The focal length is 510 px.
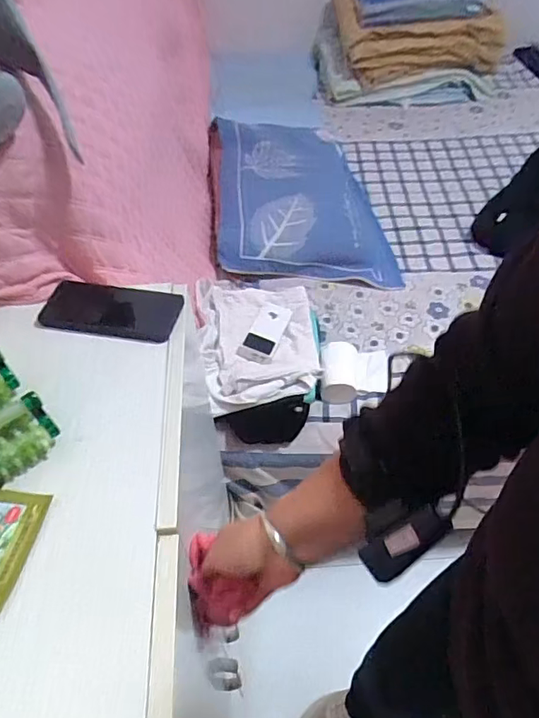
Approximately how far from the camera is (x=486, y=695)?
1.114 feet

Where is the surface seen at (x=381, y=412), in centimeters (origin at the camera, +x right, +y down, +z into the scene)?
(9.1, 4.6, 41.1)

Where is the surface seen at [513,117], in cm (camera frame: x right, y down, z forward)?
(90.4, -85.8, 206.9)

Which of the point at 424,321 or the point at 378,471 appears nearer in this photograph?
the point at 378,471

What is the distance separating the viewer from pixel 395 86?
207.4 centimetres

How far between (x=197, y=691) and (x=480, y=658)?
2.775 ft

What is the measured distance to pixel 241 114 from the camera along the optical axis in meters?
1.750

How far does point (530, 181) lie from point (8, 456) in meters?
1.544

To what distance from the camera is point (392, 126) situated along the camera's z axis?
6.407ft

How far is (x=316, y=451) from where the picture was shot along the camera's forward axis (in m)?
0.990

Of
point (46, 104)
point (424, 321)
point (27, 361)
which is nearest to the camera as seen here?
point (27, 361)

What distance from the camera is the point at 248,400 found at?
3.132 feet

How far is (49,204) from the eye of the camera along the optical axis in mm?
648

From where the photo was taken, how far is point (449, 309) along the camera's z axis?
127.5 cm

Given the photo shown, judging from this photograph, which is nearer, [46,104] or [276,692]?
[46,104]

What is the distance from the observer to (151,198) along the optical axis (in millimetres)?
906

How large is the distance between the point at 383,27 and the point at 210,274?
4.540 feet

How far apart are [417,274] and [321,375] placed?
0.522 metres

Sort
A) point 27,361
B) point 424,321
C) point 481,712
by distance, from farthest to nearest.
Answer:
1. point 424,321
2. point 27,361
3. point 481,712

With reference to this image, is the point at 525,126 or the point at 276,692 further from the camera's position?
the point at 525,126

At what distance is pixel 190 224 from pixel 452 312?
0.648m

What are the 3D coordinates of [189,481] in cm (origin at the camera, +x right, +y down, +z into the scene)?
(-15.6, 24.6, 98.1)

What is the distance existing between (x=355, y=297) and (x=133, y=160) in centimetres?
65.6
